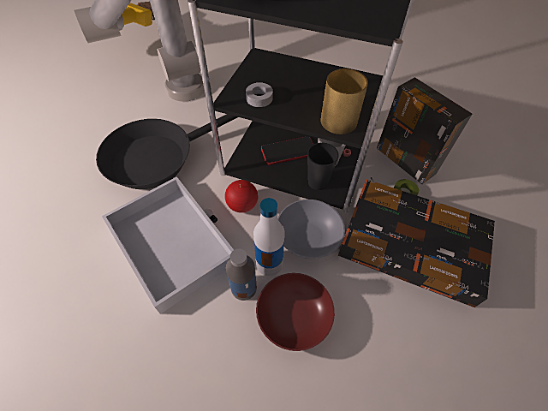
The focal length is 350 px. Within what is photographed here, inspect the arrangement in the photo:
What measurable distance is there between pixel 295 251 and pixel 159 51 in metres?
0.686

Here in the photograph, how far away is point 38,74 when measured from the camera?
117.3 cm

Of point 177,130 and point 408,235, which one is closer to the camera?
point 408,235

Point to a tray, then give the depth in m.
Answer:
(169, 243), 0.811 m

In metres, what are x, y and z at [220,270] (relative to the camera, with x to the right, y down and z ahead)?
(-0.116, 0.140, 0.759)

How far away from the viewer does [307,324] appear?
0.708 m

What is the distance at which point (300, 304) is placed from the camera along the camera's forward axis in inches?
28.77

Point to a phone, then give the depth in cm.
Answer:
[286,150], 95.8 cm

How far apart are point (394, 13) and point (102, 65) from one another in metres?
1.028

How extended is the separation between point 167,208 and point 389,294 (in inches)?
21.74

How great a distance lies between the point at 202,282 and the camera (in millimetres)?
747

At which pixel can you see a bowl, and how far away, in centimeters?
(312,229), 83.4 centimeters

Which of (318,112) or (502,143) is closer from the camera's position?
(318,112)

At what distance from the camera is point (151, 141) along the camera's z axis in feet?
3.259

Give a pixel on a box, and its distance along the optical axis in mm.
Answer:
[421,242], 757 mm

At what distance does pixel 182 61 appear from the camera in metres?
1.007

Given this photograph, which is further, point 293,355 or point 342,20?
point 293,355

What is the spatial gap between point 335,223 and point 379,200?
11.7 centimetres

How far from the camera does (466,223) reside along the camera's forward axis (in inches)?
30.91

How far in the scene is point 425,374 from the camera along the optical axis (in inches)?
25.99

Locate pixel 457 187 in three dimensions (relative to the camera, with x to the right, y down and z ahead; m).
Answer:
(0.477, -0.048, 0.913)
